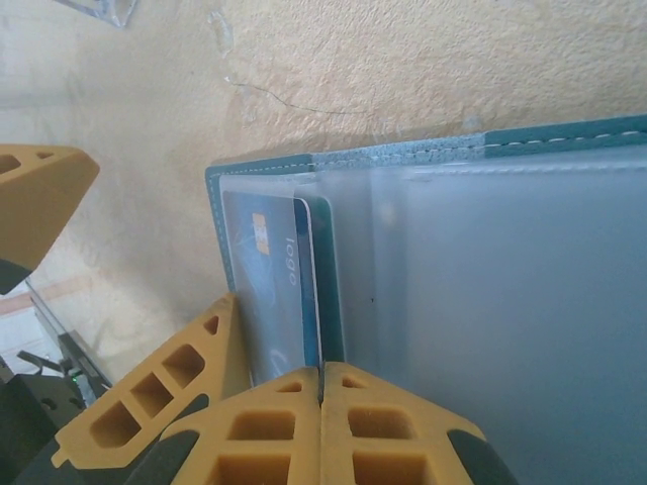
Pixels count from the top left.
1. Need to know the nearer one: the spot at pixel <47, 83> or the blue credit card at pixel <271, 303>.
The blue credit card at pixel <271, 303>
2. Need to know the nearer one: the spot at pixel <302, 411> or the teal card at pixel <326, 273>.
The spot at pixel <302, 411>
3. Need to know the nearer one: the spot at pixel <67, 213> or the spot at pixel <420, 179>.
The spot at pixel <420, 179>
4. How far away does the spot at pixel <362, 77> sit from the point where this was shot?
About 0.088 m
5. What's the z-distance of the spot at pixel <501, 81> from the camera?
About 0.068 m
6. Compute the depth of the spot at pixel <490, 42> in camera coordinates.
About 0.068 m
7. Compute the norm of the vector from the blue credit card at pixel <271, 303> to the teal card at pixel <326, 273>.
About 0.028 m
